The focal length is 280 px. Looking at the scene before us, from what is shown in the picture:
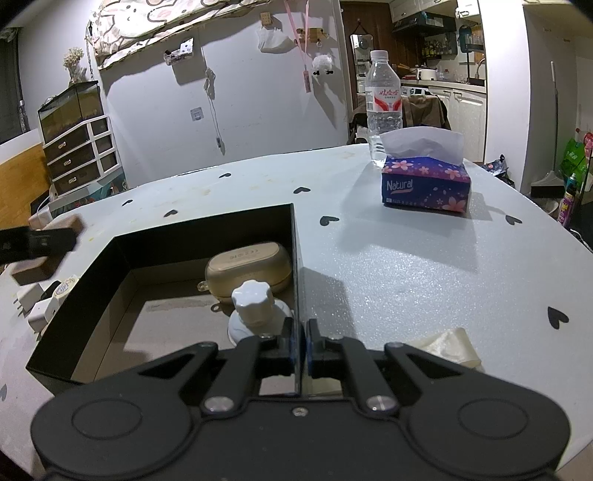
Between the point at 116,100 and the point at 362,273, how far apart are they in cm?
137.3

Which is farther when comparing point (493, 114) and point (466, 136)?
point (466, 136)

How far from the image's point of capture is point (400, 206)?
0.346 meters

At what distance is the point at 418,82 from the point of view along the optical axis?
2.105 meters

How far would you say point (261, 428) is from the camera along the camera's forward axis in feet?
0.157

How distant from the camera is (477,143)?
60.66 inches

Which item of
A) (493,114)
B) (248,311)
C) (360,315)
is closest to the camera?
(248,311)

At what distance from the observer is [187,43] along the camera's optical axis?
2.664ft

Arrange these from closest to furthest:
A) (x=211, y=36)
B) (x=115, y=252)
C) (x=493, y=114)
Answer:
(x=115, y=252) < (x=211, y=36) < (x=493, y=114)

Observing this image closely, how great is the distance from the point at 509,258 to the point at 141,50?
1.405m

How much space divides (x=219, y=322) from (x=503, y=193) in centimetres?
44.3

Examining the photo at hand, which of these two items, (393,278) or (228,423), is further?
(393,278)

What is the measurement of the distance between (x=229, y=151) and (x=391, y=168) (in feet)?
3.283

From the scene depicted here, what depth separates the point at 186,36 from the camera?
2.646 ft

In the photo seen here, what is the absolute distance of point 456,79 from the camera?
6.643 ft

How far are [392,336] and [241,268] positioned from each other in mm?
126

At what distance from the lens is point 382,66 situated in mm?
382

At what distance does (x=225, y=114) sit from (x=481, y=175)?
1.028m

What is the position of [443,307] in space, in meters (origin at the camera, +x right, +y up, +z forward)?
(0.114, -0.041, 0.200)

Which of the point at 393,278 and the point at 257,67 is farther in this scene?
the point at 257,67

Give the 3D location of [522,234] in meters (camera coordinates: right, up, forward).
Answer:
(0.270, 0.027, 0.259)

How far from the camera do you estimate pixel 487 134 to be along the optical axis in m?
1.408

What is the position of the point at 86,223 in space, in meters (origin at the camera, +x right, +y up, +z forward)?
(-0.510, 0.078, 0.503)
